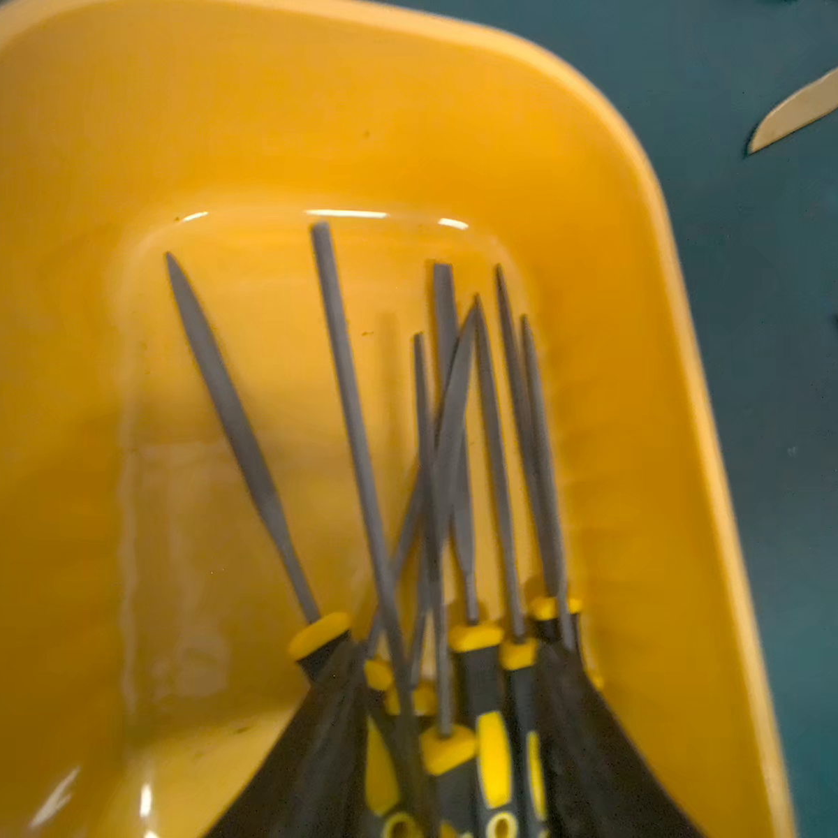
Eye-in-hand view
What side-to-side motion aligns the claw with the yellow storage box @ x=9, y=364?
left by 0.096 m

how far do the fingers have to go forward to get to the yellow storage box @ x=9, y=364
0.032 m

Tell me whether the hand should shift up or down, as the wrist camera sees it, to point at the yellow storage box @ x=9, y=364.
up

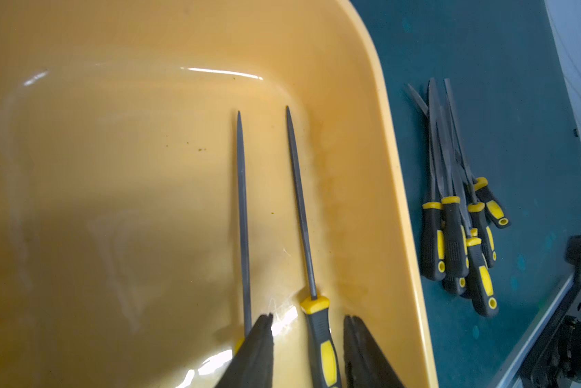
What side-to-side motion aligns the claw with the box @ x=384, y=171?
right by 0.032 m

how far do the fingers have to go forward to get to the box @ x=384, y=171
0.034 m

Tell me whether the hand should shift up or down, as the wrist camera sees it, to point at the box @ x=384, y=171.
up

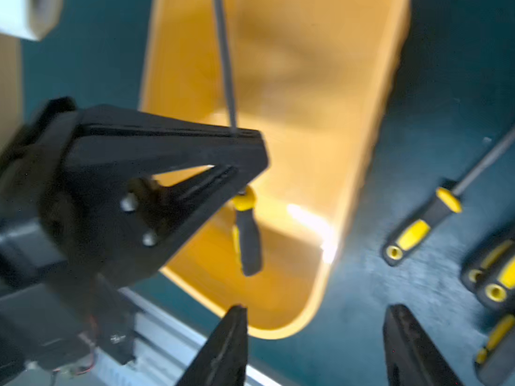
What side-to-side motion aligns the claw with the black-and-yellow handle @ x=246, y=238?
left by 0.031 m

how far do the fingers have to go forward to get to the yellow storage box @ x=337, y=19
0.182 m

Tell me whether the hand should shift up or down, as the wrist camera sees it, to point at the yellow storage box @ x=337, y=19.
up

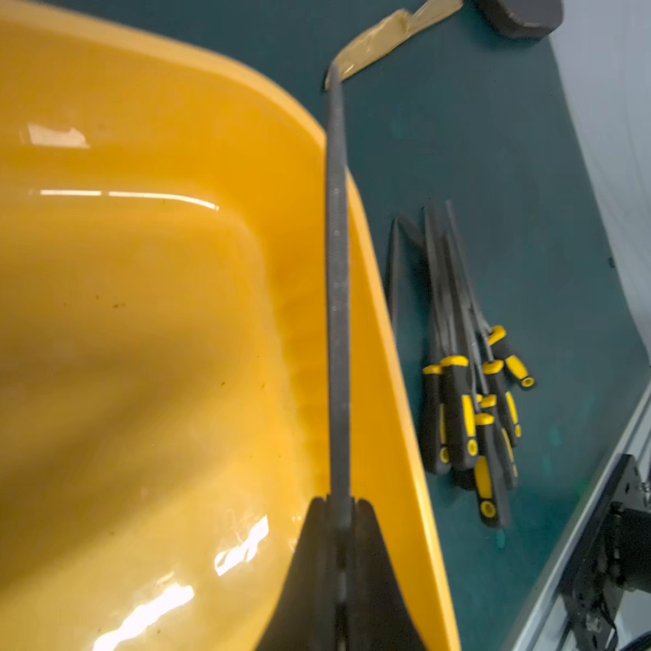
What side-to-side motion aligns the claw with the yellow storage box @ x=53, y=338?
left by 0.099 m

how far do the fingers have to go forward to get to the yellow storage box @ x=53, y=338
0.045 m

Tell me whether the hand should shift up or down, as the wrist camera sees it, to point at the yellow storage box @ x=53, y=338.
up

